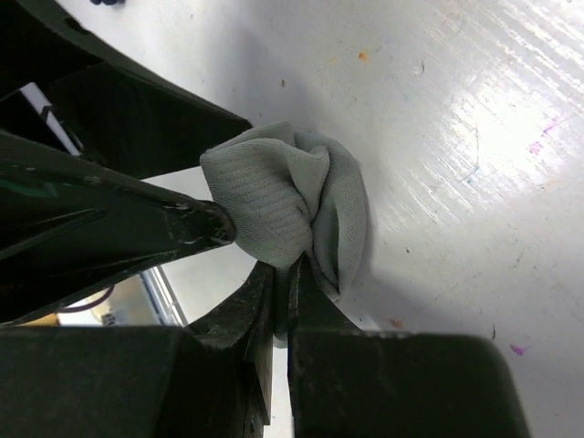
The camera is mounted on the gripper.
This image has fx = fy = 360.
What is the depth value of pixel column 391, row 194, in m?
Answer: About 0.118m
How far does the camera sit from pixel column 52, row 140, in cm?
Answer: About 14.9cm
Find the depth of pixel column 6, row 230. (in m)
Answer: About 0.102m
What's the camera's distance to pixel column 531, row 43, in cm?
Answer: About 7.7cm
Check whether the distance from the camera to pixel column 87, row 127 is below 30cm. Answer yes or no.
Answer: Yes
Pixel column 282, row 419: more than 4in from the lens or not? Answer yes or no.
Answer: No
